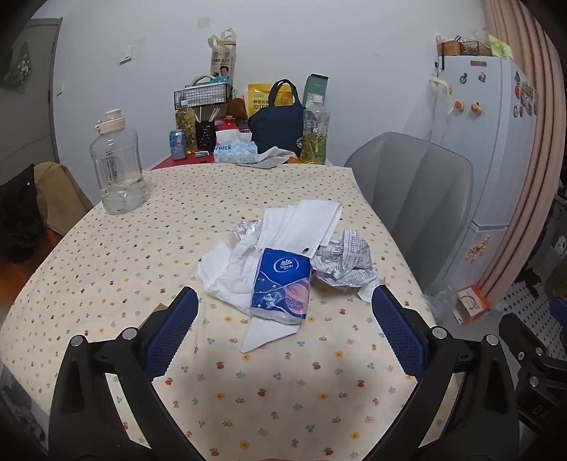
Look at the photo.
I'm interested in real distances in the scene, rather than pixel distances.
d(the point at (244, 153), the point at (211, 135)) ... 349 mm
the point at (129, 264) vs the point at (245, 128) nearer camera ... the point at (129, 264)
distant one of the point at (383, 343), the point at (211, 135) ... the point at (211, 135)
